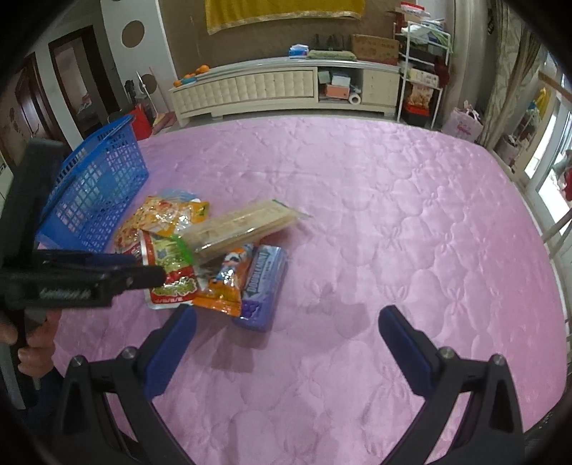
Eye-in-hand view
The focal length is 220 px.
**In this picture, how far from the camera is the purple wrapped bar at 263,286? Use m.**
around 0.186 meters

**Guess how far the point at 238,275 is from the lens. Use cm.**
around 18.0 centimeters

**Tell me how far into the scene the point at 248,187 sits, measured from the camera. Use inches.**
around 11.4 inches

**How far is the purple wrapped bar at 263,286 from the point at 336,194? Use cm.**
around 15.2 centimeters

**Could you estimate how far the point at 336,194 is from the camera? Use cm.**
around 26.7 centimeters

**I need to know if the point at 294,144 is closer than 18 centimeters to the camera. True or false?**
false

